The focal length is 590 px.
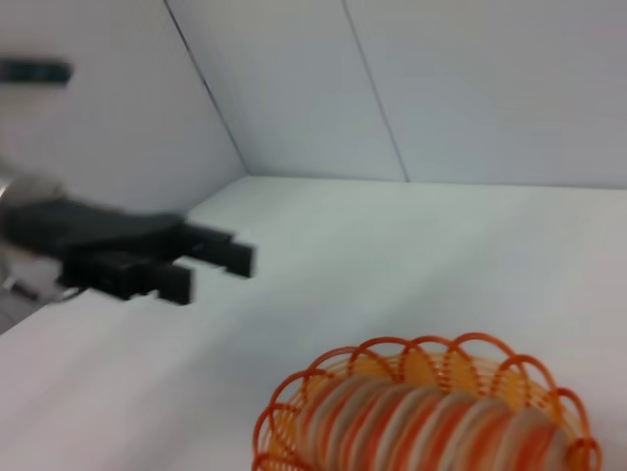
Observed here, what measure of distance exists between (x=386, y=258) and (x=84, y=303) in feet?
1.49

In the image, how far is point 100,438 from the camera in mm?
493

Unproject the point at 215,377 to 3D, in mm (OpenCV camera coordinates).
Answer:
(-88, 118, 500)

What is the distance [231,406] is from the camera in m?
0.45

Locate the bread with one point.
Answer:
(431, 423)

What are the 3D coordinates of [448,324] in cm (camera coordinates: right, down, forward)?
(9.3, 6.3, 42.9)

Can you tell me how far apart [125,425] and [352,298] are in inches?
8.47

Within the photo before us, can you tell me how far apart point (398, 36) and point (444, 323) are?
0.29 metres

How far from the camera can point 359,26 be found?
60.4cm

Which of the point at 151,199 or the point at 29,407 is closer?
the point at 29,407

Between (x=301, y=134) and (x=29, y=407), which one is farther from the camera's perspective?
(x=301, y=134)

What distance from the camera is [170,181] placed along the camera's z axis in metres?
0.96

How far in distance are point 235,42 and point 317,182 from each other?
0.22 m

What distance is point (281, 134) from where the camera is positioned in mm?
861

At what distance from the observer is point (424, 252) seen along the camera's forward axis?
53.3 cm

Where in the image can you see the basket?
(294, 396)

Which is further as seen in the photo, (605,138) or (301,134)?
(301,134)

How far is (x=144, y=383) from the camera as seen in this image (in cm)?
54.2

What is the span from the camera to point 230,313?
590 millimetres
